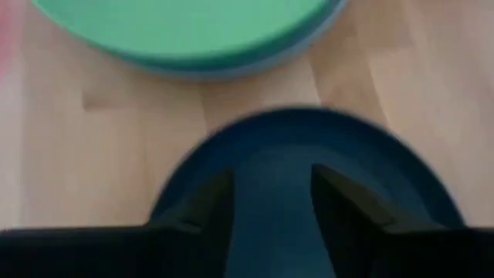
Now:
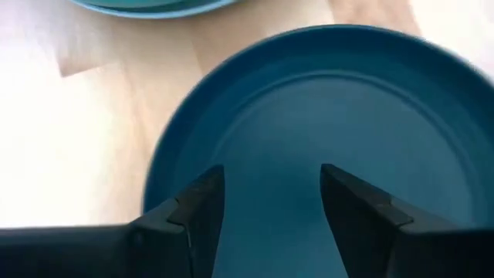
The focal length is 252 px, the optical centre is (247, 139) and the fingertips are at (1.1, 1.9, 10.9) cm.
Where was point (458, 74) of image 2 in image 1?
[407, 157]
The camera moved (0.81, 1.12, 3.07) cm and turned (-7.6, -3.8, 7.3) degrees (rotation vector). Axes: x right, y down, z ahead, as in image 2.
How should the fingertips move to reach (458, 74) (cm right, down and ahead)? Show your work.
In image 1: (407, 157)
Lens distortion: small
Without the rotation = (407, 157) rotated by (7.6, 3.8, -7.3) degrees = (431, 101)
Parallax in x = 431 - 458 = -27 px
Pixels from centre = 431 - 247 = 184 px
Depth = (focal length × move right - pixels from centre × move ahead) / parallax = (252 × 0.81 - 184 × 3.07) / (-27) = (204.12 - 564.88) / (-27) = -360.76 / (-27) = 13.4 cm
Right of the camera ≈ 11.4 cm
Down from the camera ≈ -3.5 cm
Offset = (right, down, depth) - fingertips = (11.4, -3.5, 13.4) - (1.1, 1.9, 10.9) = (10.3, -5.4, 2.5) cm
Between the fingers? no
